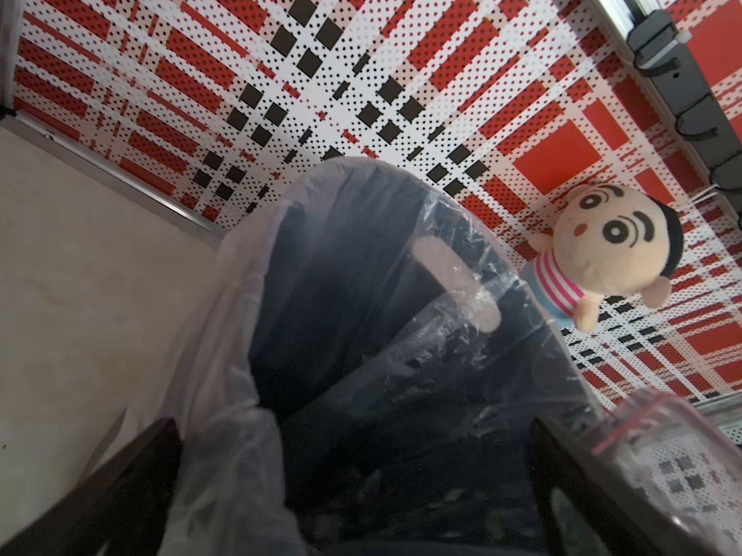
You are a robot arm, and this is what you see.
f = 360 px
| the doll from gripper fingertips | 37 centimeters. |
